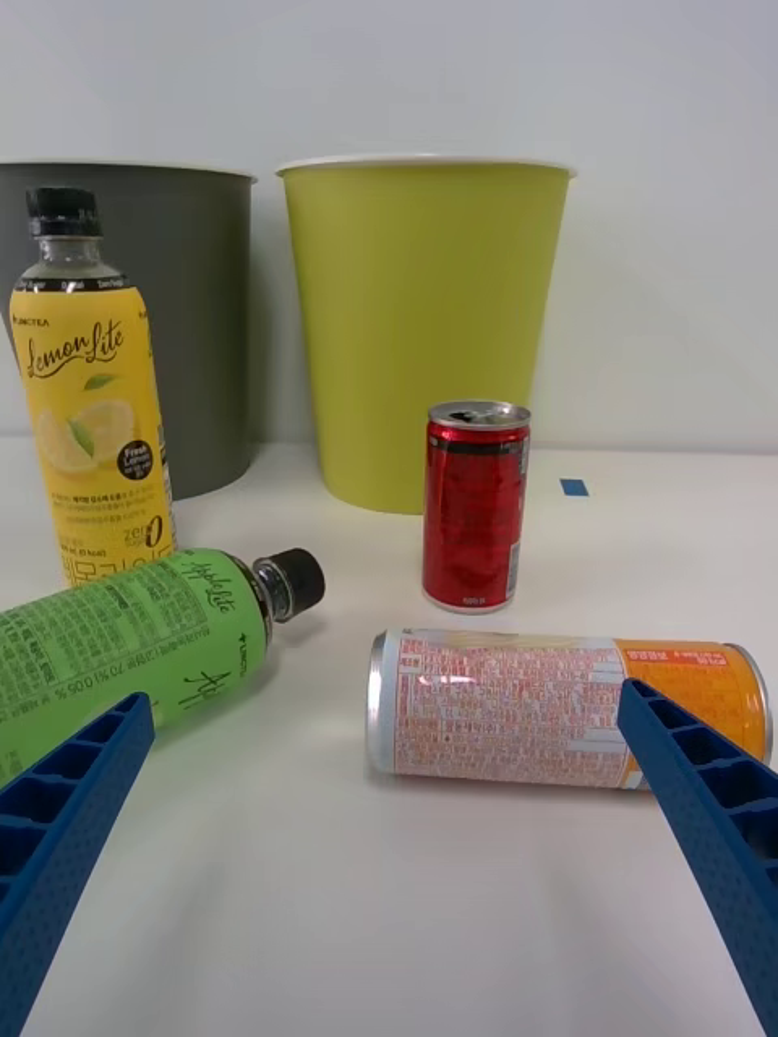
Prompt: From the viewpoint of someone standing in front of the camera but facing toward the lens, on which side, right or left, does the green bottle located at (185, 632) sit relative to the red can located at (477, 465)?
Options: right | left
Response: right

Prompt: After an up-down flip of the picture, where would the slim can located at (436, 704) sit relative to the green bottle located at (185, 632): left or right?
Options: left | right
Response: right

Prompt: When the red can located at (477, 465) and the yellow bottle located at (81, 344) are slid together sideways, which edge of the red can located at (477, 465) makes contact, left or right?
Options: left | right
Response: left

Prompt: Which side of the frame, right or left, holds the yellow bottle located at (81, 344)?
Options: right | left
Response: left

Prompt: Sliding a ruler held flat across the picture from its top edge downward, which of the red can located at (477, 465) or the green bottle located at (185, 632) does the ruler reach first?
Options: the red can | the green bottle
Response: the red can

